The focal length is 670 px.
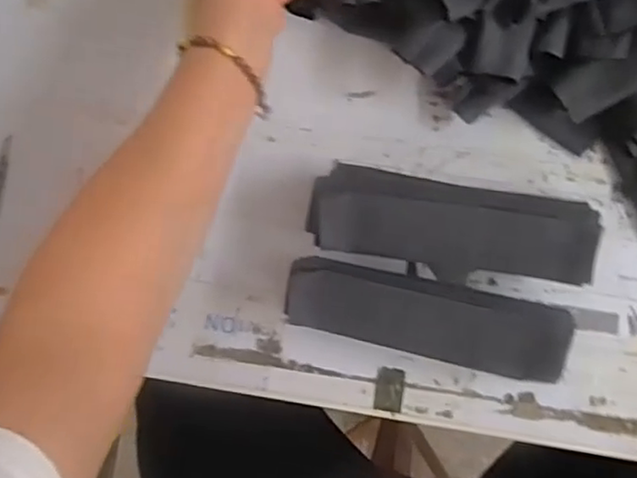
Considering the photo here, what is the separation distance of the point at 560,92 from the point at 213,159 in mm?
255

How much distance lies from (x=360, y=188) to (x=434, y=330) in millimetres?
115

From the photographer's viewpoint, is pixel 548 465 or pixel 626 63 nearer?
pixel 626 63

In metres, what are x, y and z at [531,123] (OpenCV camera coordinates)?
(0.165, -0.090, 0.514)

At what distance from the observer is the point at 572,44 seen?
465 millimetres

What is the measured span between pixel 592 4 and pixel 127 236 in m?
0.34

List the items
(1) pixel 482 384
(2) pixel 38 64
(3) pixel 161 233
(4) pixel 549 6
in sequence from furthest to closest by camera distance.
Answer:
(2) pixel 38 64, (1) pixel 482 384, (4) pixel 549 6, (3) pixel 161 233

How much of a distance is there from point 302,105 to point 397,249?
14.9 centimetres

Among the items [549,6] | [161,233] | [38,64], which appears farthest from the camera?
[38,64]

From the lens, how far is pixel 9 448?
0.28m

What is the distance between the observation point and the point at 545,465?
0.61 m

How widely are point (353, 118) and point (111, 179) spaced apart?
0.732ft

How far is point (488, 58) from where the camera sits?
46.3 centimetres

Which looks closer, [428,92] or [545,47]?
[545,47]

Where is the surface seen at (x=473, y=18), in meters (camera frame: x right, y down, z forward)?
(0.109, -0.154, 0.465)

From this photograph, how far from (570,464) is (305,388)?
0.27 metres

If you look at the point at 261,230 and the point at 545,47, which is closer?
the point at 545,47

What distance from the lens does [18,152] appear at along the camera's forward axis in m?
0.57

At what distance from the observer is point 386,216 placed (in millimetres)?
476

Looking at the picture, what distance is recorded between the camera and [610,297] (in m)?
0.49

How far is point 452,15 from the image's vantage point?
0.46 metres

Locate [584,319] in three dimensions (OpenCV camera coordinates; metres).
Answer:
(0.198, 0.060, 0.493)

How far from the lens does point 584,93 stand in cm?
46.9
